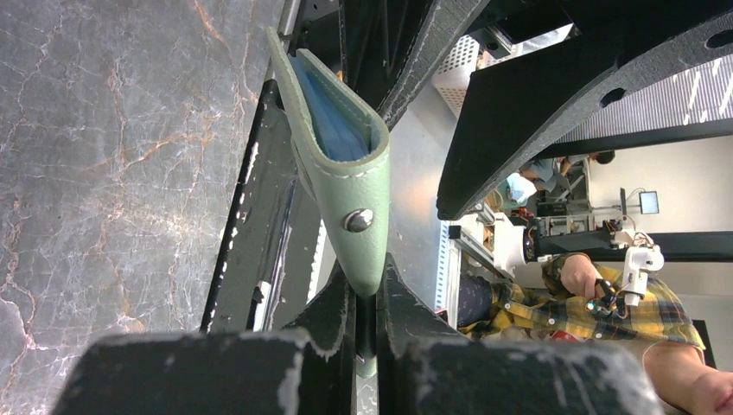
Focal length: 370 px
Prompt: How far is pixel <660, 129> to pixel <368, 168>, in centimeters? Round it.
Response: Estimated: 432 cm.

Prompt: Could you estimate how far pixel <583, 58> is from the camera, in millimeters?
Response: I'd estimate 137 mm.

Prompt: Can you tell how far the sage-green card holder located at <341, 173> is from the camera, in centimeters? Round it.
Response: Maybe 7 cm.

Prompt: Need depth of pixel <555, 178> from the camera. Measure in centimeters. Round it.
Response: 442 cm, roughly.

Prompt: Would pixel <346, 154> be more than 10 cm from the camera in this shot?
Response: no

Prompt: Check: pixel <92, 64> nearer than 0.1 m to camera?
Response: no

